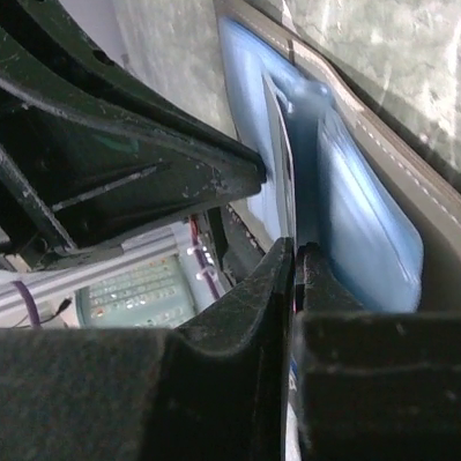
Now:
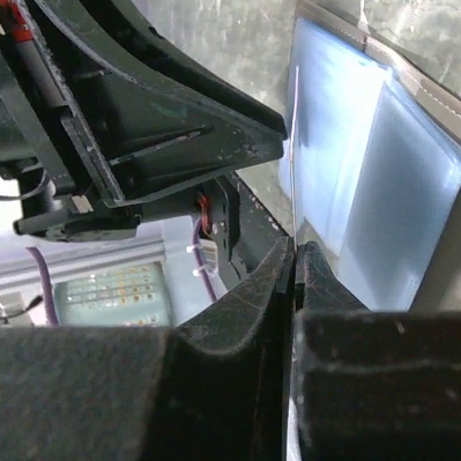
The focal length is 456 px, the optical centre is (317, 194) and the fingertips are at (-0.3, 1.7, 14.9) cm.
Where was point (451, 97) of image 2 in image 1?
[395, 137]
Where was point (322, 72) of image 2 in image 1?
[249, 84]
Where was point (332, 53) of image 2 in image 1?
[259, 61]
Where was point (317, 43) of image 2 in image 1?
[242, 47]
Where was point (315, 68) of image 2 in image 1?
[245, 78]
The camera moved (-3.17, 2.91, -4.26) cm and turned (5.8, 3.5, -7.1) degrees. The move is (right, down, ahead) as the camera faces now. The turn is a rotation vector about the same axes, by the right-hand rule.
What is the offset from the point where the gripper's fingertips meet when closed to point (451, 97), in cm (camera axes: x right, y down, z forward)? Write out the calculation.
Same point in image 1: (395, 137)
Lens distortion: small
With the camera's turn undone = (395, 137) rotated by (-5.8, -3.5, 7.1) degrees = (370, 192)
Disparity in y = 192 − 97 = 95 px
Pixels from centre = 192 − 194 = -2 px
Depth = (focal length × move down − pixels from centre × move ahead) ÷ disparity = (456 × 2.91 − (-2) × (-4.26)) ÷ 95 = (1326.96 − 8.52) ÷ 95 = 1318.44 ÷ 95 = 13.9 cm
Right of the camera = (x − centre x) × depth ÷ focal length = (451 − 317) × 13.9 ÷ 456 = 4.1 cm
Down from the camera = (y − centre y) × depth ÷ focal length = (97 − 194) × 13.9 ÷ 456 = -3.0 cm
Offset = (right, down, depth) − fingertips = (4.1, -3.0, 13.9) − (-0.3, 1.7, 14.9) = (4.4, -4.7, -1.0) cm
Between the fingers? no
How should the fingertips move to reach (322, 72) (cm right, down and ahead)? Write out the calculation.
Same point in image 1: (249, 84)
Lens distortion: small
With the camera's turn undone = (249, 84) rotated by (-5.8, -3.5, 7.1) degrees = (233, 122)
Disparity in x = 233 − 322 = -89 px
Pixels from centre = 233 − 317 = -84 px
Depth = (focal length × move right − pixels from centre × move ahead) ÷ disparity = (456 × (-3.17) − (-84) × (-4.26)) ÷ (-89) = (-1445.52 − 357.84) ÷ (-89) = -1803.36 ÷ (-89) = 20.3 cm
Right of the camera = (x − centre x) × depth ÷ focal length = (322 − 317) × 20.3 ÷ 456 = 0.2 cm
Down from the camera = (y − centre y) × depth ÷ focal length = (72 − 194) × 20.3 ÷ 456 = -5.4 cm
Offset = (right, down, depth) − fingertips = (0.2, -5.4, 20.3) − (-0.3, 1.7, 14.9) = (0.5, -7.1, 5.4) cm
Between the fingers? no
